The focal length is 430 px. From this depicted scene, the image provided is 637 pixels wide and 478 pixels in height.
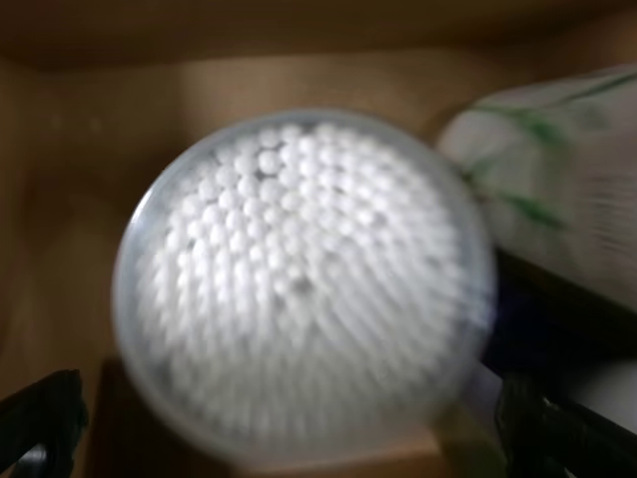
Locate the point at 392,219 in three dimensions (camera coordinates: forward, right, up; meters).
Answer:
(0.093, 0.016, 0.004)

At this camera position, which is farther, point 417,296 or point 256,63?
point 256,63

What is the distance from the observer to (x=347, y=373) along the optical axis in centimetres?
10.0

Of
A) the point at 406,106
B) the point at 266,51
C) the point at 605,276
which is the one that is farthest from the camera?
the point at 406,106

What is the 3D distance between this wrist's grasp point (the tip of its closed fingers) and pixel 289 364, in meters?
0.006

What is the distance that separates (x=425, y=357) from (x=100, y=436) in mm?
153

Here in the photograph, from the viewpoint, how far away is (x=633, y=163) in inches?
2.90

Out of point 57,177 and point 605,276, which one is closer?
point 605,276

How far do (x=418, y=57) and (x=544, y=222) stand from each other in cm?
9.6

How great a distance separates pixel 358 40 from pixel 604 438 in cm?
12.9

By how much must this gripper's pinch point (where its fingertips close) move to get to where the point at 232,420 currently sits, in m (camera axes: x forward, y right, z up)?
(0.004, -0.013, -0.008)

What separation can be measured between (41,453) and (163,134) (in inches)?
4.40

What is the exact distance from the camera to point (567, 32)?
14.7 centimetres

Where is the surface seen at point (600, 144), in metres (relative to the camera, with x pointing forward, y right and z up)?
(0.080, 0.051, 0.017)

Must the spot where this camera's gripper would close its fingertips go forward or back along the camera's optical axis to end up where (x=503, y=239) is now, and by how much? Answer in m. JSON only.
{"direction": "forward", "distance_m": 0.018}

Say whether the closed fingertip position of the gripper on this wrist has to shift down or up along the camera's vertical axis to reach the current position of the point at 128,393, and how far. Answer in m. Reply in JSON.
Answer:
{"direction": "down", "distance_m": 0.031}

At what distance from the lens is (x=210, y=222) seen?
8.8cm

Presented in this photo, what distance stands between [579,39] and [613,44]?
1.4 cm

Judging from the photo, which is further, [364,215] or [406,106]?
[406,106]

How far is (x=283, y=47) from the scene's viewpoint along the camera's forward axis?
0.478ft

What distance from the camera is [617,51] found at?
0.431ft

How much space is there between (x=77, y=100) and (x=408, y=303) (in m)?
0.14

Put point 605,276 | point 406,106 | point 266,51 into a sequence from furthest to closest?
point 406,106 → point 266,51 → point 605,276

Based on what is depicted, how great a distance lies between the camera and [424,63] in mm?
165

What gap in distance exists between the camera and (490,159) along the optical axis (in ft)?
0.37

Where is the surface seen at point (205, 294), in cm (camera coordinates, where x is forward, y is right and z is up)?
(9.2, -2.5, -1.2)

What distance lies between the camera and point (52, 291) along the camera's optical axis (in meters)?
0.16
